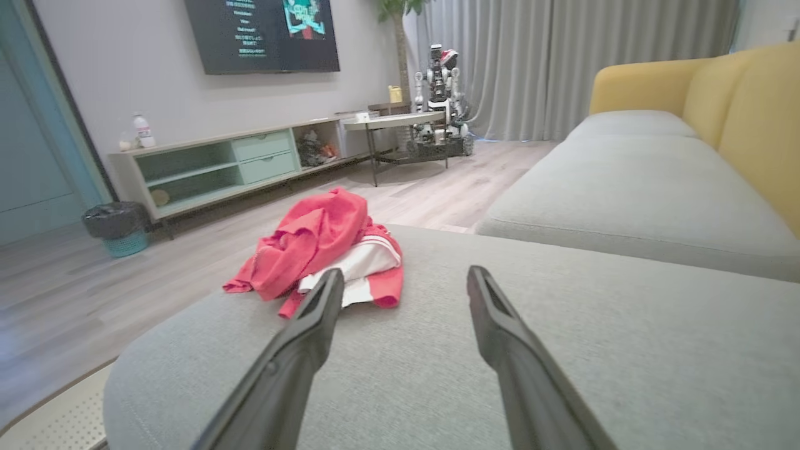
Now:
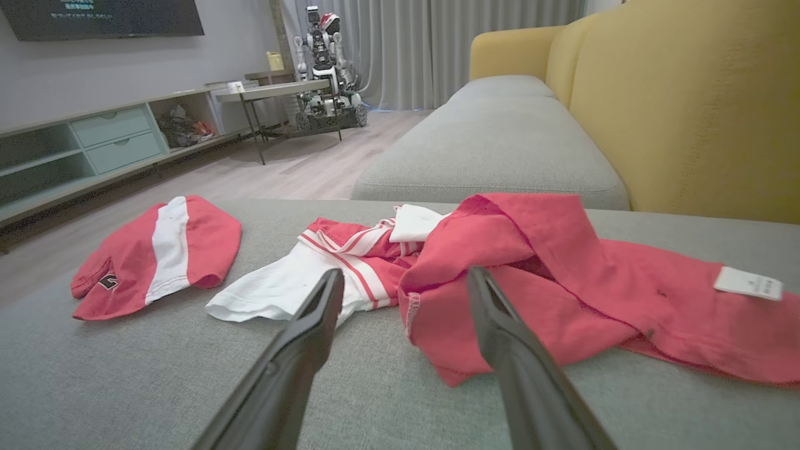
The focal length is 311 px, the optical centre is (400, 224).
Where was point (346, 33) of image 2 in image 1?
[462, 68]
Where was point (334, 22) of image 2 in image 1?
[452, 58]
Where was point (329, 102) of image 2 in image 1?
[439, 132]
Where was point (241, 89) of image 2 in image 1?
[367, 119]
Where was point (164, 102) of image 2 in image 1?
[303, 128]
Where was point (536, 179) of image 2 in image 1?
[697, 235]
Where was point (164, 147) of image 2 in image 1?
[298, 165]
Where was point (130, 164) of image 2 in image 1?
[271, 177]
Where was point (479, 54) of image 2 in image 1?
[603, 87]
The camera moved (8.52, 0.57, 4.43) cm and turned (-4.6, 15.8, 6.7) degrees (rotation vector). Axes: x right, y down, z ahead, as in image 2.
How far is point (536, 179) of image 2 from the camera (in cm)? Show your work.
Same point in image 1: (697, 235)
Lens distortion: too large to triangulate
Depth ≈ 56.8 cm
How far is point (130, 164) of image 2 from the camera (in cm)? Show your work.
Same point in image 1: (271, 177)
Lens distortion: too large to triangulate
Depth ≈ 179.0 cm
